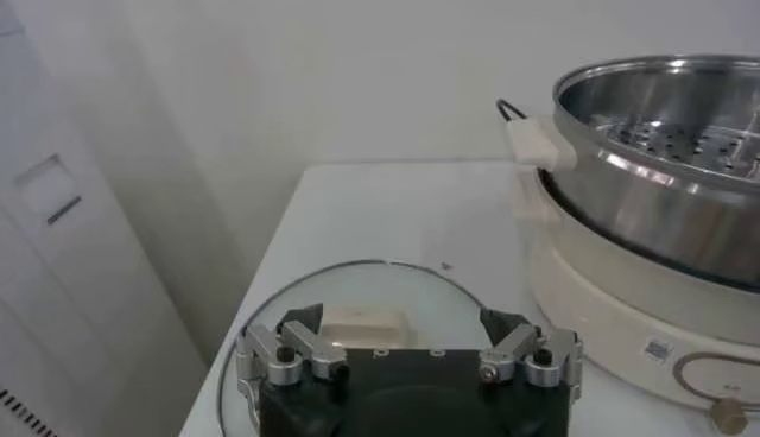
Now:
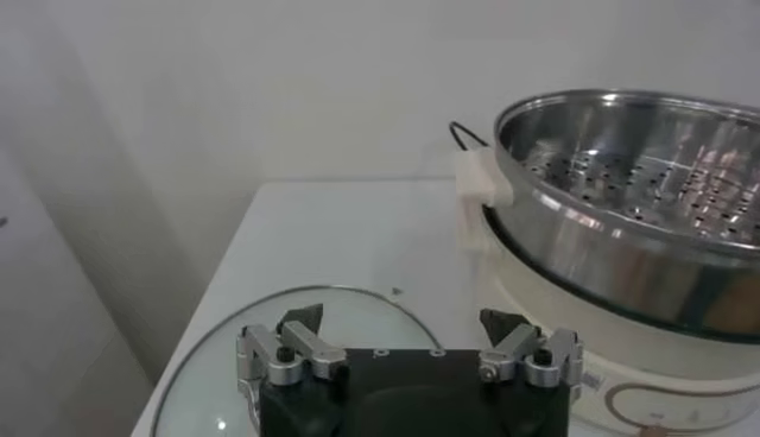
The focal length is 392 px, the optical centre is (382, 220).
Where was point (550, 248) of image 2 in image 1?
[616, 211]
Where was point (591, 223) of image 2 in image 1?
[664, 180]
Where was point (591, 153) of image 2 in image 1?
[654, 124]
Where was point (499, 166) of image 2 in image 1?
[559, 130]
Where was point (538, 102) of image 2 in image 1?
[599, 70]
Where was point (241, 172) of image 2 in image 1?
[289, 155]
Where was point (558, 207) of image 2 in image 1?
[627, 166]
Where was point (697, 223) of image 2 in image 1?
out of view
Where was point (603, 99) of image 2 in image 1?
[670, 65]
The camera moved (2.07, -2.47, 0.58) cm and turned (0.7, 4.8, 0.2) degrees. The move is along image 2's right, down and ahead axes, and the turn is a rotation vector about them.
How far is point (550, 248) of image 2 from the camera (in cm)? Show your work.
Match in image 1: (616, 211)
Lens distortion: small
Without the rotation = (616, 211) rotated by (-0.7, -4.8, -0.2) degrees = (573, 215)
Shift in y = 215 - 248 = -33 px
Pixels from centre = 215 - 220 = -5 px
Depth = (focal length · move down - pixels from centre · move ahead) / shift = (392 · (-2.47) - (-5) · 0.58) / (-33) = (-968.24 - (-2.9)) / (-33) = -965.34 / (-33) = 29.3 cm
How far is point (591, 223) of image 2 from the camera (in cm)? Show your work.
Match in image 1: (664, 180)
Lens distortion: small
Without the rotation = (664, 180) rotated by (-0.7, -4.8, -0.2) degrees = (616, 186)
Shift in y = 186 - 223 = -37 px
Pixels from centre = 186 - 220 = -34 px
Depth = (focal length · move down - pixels from centre · move ahead) / shift = (392 · (-2.47) - (-34) · 0.58) / (-37) = (-968.24 - (-19.72)) / (-37) = -948.52 / (-37) = 25.6 cm
